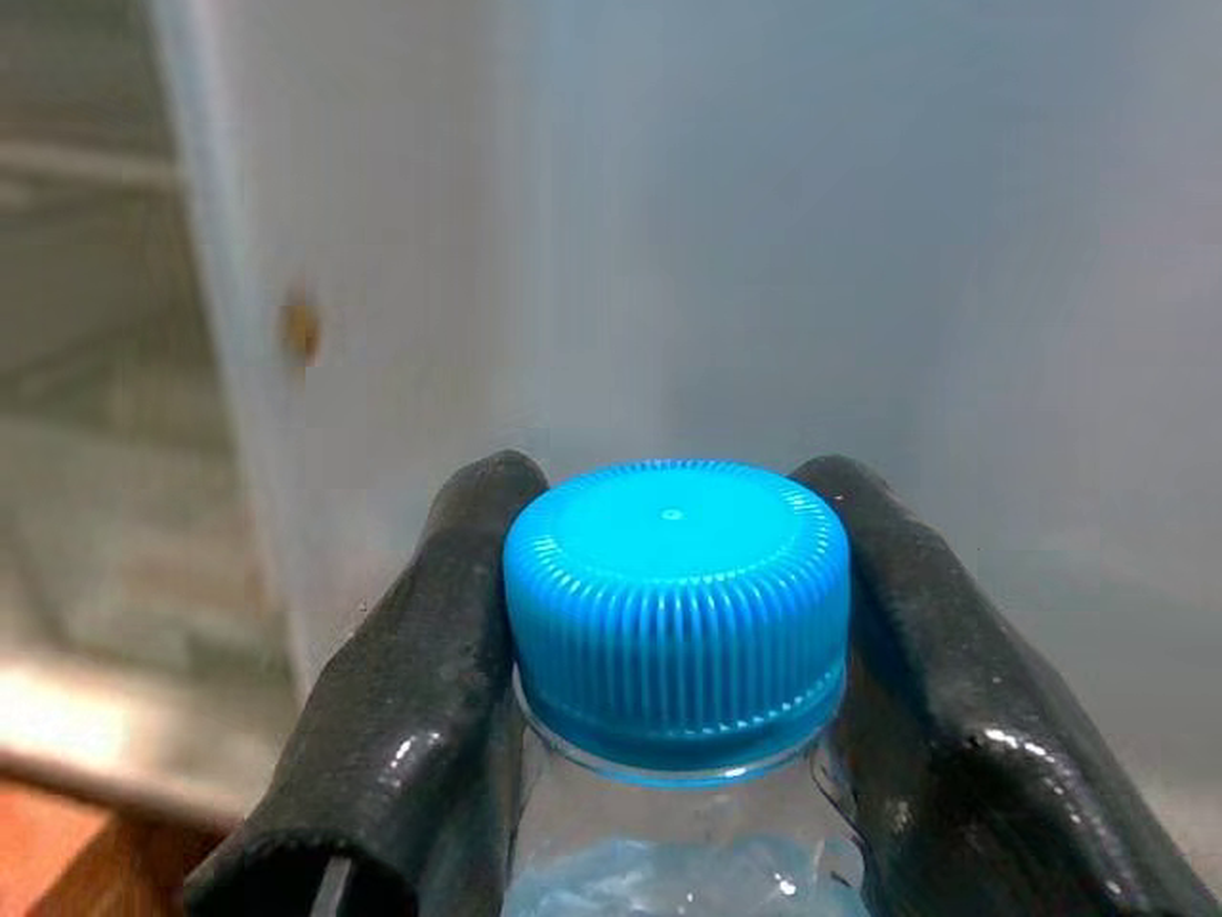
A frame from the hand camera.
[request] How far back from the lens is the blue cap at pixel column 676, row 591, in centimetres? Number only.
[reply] 6.1
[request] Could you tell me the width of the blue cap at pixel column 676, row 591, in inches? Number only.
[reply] 1.1
